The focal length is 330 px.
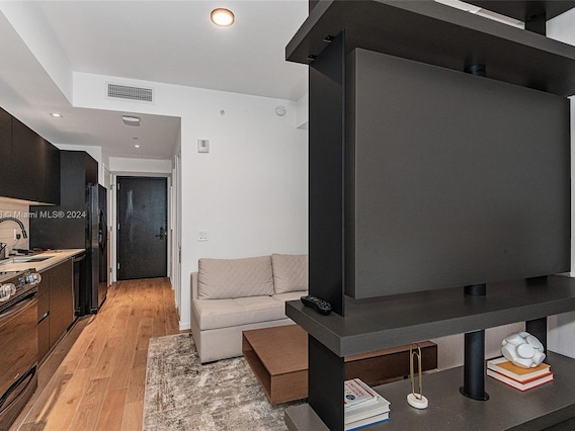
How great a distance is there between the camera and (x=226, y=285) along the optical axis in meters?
3.41

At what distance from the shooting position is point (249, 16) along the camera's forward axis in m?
2.37

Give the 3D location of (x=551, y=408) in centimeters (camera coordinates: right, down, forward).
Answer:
(84, 61, 106)

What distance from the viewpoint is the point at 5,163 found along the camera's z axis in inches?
104

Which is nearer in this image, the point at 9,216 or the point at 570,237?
the point at 570,237

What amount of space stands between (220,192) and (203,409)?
89.1 inches

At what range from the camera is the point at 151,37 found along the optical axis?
8.60 ft

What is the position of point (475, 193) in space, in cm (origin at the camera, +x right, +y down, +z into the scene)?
(61, -7, 108)

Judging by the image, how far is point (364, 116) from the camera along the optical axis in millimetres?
896

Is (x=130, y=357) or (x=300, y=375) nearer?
(x=300, y=375)

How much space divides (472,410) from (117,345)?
130 inches

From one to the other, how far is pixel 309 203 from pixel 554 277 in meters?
1.12

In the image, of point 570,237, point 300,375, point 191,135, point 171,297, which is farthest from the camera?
point 171,297

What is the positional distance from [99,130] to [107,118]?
567mm

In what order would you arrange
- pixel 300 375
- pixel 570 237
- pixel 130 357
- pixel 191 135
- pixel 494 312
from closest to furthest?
pixel 494 312 < pixel 570 237 < pixel 300 375 < pixel 130 357 < pixel 191 135

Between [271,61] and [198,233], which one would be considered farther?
[198,233]

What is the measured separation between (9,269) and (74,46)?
191cm

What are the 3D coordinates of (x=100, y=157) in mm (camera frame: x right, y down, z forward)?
(-2880, -895, 4972)

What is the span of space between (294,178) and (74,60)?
2561mm

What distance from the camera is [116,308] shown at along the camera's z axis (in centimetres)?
463

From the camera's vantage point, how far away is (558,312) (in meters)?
1.06

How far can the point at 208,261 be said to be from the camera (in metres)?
3.50

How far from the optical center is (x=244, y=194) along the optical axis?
3.92m
